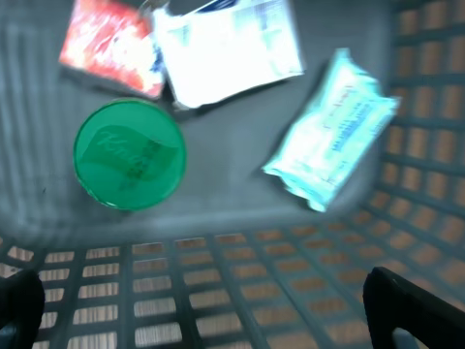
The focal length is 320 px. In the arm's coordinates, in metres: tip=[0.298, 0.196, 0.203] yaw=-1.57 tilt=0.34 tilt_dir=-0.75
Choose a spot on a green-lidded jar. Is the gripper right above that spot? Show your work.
Green-lidded jar: at (130, 143)
Spot straight below the gripper: (164, 196)
Gap right in the image ≈ -0.019 m
Gap up in the image ≈ 0.033 m
Image right, in the arm's axes = (cos(yaw), sin(yaw)) = (cos(-1.57), sin(-1.57)) = (0.001, -1.000)
Image up, in the arm's axes = (-sin(yaw), cos(yaw)) = (1.000, 0.001)
Move = gap right × image right + gap up × image up = -0.019 × (0.001, -1.000) + 0.033 × (1.000, 0.001) = (0.033, 0.019) m
New position = tip + move = (0.298, 0.196) + (0.033, 0.019) = (0.331, 0.215) m
Distance to move = √(0.033² + 0.019²) = 0.038 m
Lined up (within 0.02 m)? 0.038 ≥ 0.02, so no
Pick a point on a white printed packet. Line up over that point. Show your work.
White printed packet: at (347, 114)
Spot straight below the gripper: (164, 196)
Gap right in the image ≈ 0.163 m
Gap up in the image ≈ 0.050 m
Image right, in the arm's axes = (cos(yaw), sin(yaw)) = (cos(-1.57), sin(-1.57)) = (0.001, -1.000)
Image up, in the arm's axes = (-sin(yaw), cos(yaw)) = (1.000, 0.001)
Move = gap right × image right + gap up × image up = 0.163 × (0.001, -1.000) + 0.050 × (1.000, 0.001) = (0.050, -0.163) m
New position = tip + move = (0.298, 0.196) + (0.050, -0.163) = (0.348, 0.033) m
Distance to move = √(0.050² + (-0.163)²) = 0.170 m
Lined up to begin with (within 0.02 m)? 0.170 ≥ 0.02, so no
